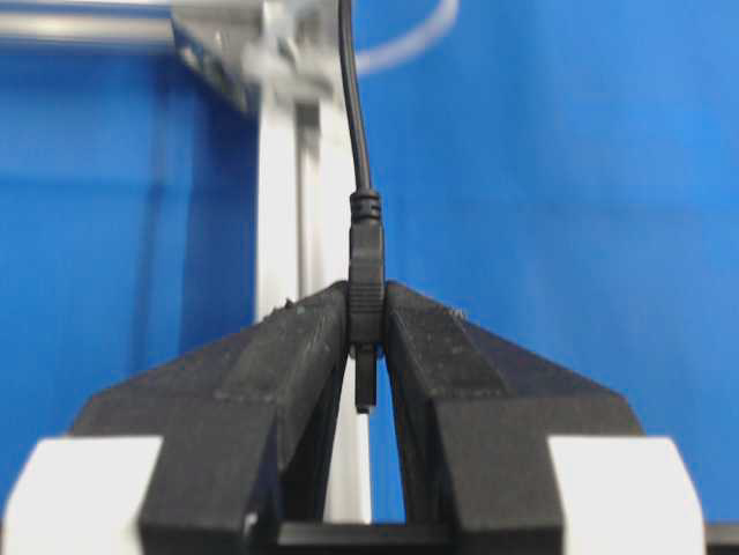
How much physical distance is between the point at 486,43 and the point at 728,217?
0.113m

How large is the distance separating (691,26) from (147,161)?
0.232 m

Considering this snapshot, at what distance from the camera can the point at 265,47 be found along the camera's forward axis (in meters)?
0.225

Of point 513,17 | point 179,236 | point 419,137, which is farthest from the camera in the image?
point 513,17

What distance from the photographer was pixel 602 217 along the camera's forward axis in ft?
0.864

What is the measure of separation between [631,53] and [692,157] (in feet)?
0.169

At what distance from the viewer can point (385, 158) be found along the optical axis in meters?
0.262

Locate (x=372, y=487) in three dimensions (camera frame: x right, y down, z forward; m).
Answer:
(0.005, 0.062, 0.212)

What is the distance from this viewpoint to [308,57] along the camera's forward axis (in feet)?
0.767

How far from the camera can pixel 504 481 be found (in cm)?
6.5

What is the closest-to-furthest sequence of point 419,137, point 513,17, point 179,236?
1. point 179,236
2. point 419,137
3. point 513,17

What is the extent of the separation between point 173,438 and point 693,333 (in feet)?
0.727

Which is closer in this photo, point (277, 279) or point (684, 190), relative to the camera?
point (277, 279)

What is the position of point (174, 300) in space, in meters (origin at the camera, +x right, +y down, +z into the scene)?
(-0.057, 0.009, 0.229)

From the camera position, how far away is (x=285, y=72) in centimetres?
23.2

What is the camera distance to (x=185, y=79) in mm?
266

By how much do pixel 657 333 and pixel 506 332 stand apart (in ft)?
0.173

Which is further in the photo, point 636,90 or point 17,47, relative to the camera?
point 636,90

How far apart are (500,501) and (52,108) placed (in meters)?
0.236

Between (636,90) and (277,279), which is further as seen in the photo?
(636,90)

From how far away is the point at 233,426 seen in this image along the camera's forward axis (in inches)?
2.84

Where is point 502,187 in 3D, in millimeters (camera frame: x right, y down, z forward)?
(52, -30, 263)

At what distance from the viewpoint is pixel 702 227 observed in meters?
0.268
